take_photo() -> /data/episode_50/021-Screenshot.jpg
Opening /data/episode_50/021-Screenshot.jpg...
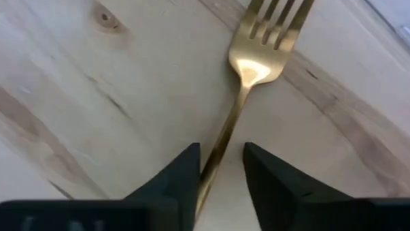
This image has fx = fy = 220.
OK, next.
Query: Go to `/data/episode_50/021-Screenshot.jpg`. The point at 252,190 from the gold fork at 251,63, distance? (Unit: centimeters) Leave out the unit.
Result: 5.4
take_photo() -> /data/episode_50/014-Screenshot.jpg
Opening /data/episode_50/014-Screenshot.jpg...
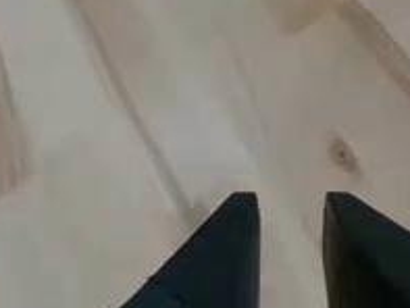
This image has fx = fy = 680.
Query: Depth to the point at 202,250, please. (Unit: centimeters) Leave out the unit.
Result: 8.4
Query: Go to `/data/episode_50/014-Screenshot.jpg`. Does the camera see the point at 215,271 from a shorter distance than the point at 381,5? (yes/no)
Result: Yes
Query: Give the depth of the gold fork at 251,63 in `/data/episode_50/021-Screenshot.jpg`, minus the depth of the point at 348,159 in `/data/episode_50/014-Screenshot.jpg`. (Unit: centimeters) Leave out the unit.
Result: -18.5
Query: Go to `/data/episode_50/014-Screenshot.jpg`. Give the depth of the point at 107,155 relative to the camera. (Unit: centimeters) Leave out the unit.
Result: 33.1
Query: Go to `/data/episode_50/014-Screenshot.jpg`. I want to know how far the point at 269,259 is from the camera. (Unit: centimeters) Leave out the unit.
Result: 27.5
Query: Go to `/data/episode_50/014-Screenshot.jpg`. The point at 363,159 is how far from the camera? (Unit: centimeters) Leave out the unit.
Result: 27.6
